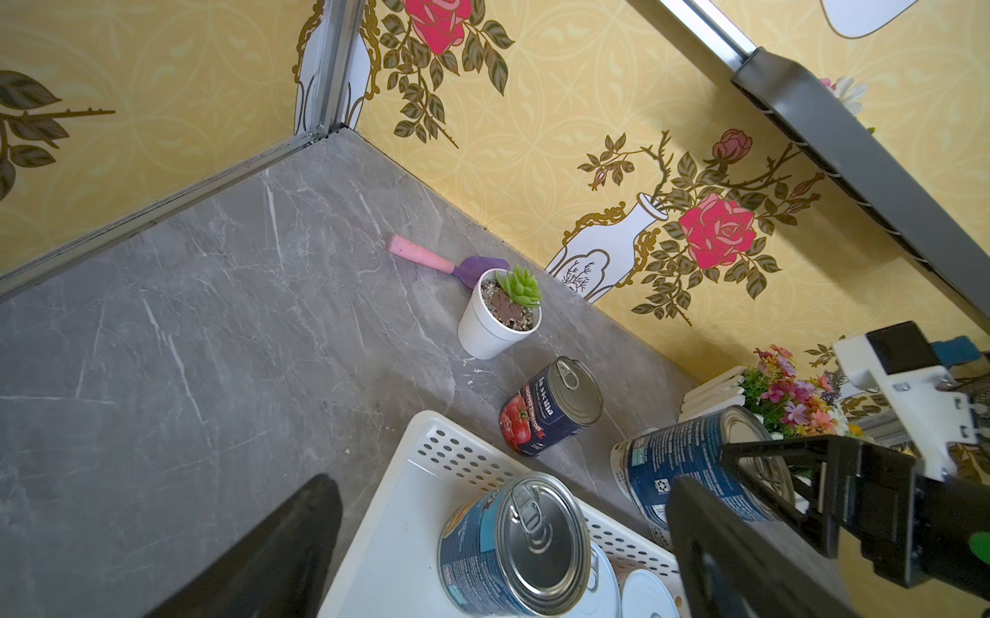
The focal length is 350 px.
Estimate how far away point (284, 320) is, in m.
0.363
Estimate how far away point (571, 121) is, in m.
0.528
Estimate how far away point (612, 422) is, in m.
0.531
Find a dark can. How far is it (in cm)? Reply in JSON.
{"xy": [555, 406], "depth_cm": 35.0}
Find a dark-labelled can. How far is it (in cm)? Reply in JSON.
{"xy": [513, 539], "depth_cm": 24.8}
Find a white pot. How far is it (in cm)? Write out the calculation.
Position in the image: (486, 336)
Endpoints: (471, 295), (515, 342)
Span in the image = √((515 − 471)² + (342 − 295)²) = 64 px
True span ≈ 7.4 cm
Distance from the camera = focal length × true span ÷ span in the image = 350 × 7.4 ÷ 64 = 40.5 cm
